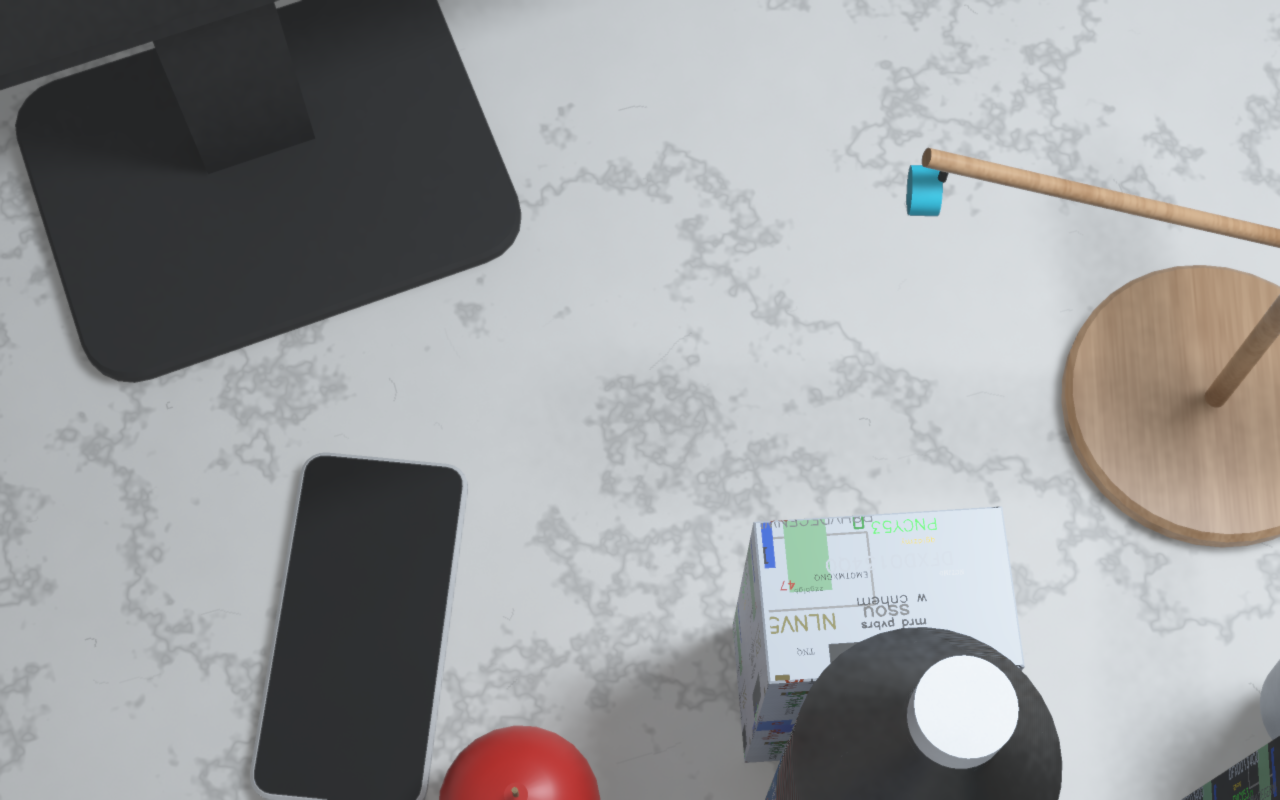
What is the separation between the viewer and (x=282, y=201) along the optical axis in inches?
37.87

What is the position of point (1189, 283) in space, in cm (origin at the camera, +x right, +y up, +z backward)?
(26.3, 5.6, -94.5)

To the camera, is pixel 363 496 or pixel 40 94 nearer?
pixel 363 496

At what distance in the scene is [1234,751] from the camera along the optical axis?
0.878 meters

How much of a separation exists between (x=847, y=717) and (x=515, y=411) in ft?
1.149

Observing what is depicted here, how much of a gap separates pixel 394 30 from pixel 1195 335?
422mm

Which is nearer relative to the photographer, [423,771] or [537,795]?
[537,795]

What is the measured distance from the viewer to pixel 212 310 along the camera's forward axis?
3.086 feet

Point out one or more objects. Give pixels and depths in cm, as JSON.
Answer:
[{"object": "phone", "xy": [361, 631], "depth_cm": 88.7}, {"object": "cap", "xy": [923, 192], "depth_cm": 72.5}]

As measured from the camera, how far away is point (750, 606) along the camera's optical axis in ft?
2.592

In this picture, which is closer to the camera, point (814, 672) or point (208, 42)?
point (814, 672)

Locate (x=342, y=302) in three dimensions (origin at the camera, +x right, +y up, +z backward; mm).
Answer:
(-142, 47, -943)

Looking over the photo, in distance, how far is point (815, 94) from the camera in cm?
99.7

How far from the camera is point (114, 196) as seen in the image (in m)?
0.962

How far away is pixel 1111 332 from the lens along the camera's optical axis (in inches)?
36.84

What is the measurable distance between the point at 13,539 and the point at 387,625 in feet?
0.591

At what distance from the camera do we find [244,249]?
95.2cm

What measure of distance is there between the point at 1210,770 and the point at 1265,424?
0.537 ft
